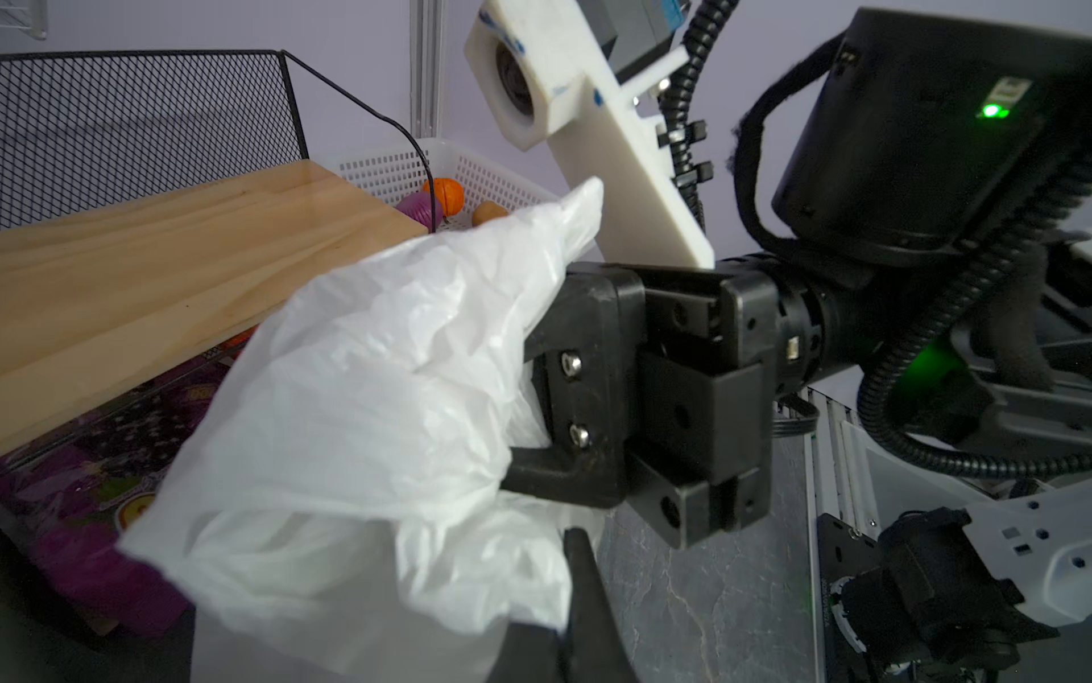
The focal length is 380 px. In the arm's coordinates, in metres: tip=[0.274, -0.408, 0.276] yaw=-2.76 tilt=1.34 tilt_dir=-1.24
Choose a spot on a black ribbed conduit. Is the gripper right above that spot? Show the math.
Black ribbed conduit: pixel (957, 295)
Spot straight below the gripper: (497, 658)
Error right in the image ≈ 0.118 m
Error up in the image ≈ 0.059 m
Image right, in the arm's axes = (cos(yaw), sin(yaw)) = (cos(-2.76), sin(-2.76)) = (-0.928, -0.372)
Image up, in the arm's axes = (-sin(yaw), cos(yaw)) = (0.372, -0.928)
Move = error right × image right + error up × image up = 0.118 × (-0.928, -0.372) + 0.059 × (0.372, -0.928) = (-0.088, -0.099) m
New position = tip + move = (0.274, -0.408) + (-0.088, -0.099) = (0.186, -0.507) m
Length of the move = √((-0.088)² + (-0.099)²) = 0.132 m
Lined up (within 0.02 m)? 0.132 ≥ 0.02, so no
